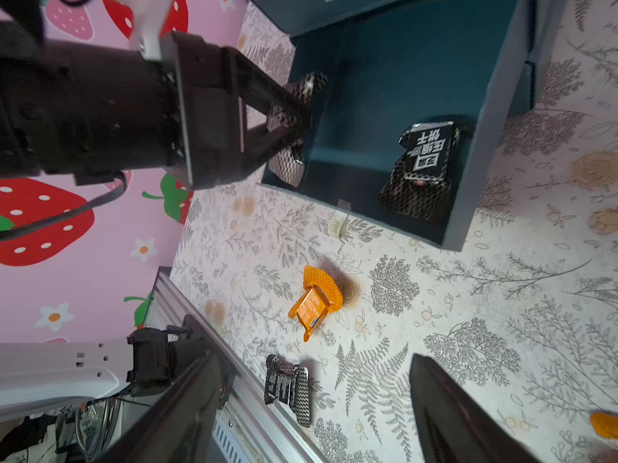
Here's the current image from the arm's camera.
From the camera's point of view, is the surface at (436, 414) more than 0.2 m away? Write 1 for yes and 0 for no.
0
